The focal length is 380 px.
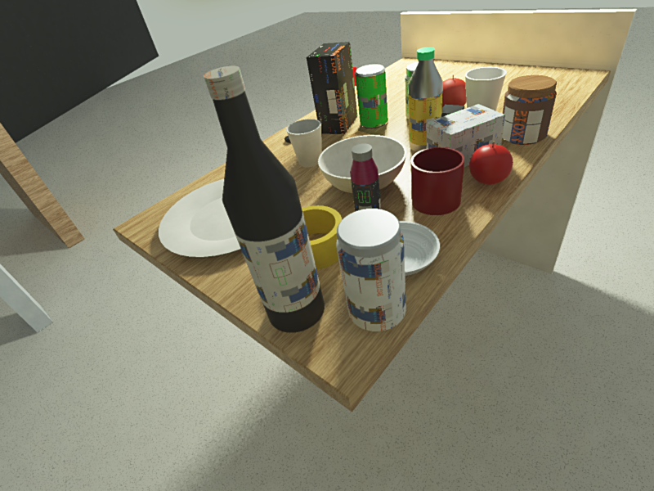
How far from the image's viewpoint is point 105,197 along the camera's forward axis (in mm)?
2337

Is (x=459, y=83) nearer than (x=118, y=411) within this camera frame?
Yes

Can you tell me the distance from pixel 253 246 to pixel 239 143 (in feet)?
0.343

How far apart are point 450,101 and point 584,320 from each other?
33.27 inches

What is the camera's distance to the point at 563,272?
53.64 inches

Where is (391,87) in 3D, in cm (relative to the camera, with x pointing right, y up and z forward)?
(18.1, 44.0, 107.0)

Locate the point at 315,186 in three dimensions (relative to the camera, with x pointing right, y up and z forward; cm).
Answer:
(-2.3, 11.3, 73.6)

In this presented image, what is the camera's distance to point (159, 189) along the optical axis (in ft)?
7.575

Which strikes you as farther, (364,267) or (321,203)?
(321,203)

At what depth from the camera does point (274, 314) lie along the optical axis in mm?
465

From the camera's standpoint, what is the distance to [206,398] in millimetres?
1204

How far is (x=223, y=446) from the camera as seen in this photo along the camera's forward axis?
1.084m

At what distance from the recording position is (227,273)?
0.584 meters

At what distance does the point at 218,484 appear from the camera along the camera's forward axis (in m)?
1.009

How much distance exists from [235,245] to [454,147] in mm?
408

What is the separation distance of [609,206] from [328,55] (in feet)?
4.682

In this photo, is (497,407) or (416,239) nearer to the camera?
(416,239)
